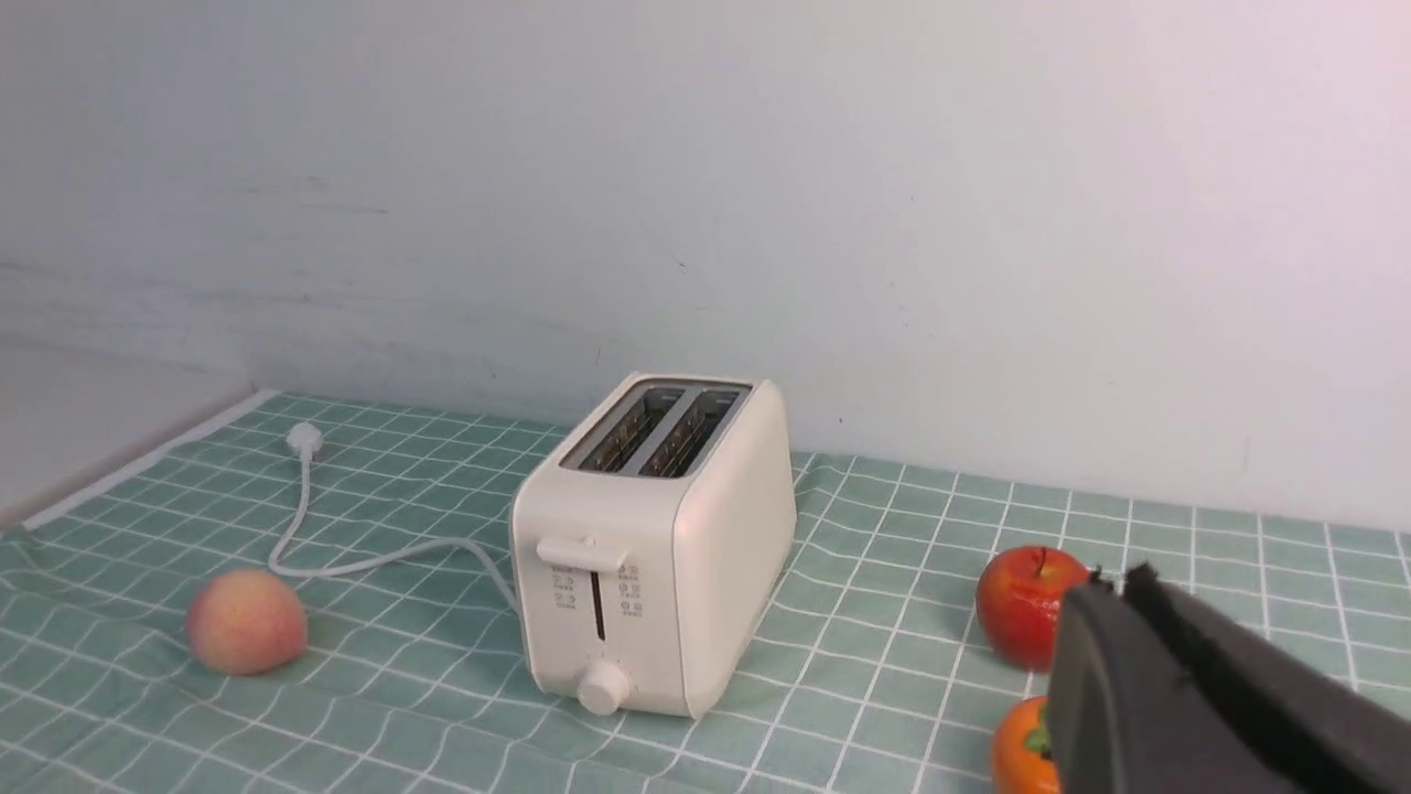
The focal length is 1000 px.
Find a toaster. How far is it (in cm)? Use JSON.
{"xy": [649, 551], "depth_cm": 58.9}
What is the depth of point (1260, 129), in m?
0.727
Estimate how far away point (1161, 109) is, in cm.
74.6
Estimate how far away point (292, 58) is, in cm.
104.3
